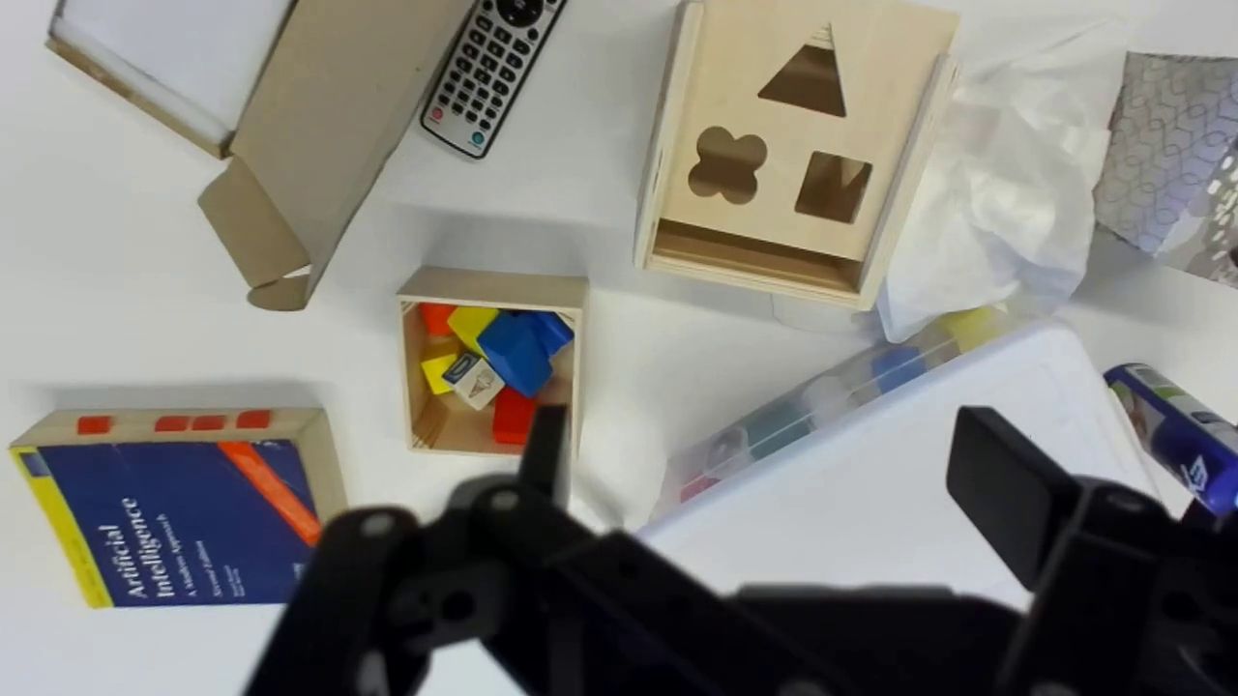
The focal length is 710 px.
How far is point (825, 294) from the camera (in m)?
0.405
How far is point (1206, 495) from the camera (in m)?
0.487
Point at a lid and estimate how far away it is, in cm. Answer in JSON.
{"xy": [779, 145], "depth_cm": 38.2}
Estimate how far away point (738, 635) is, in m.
0.078
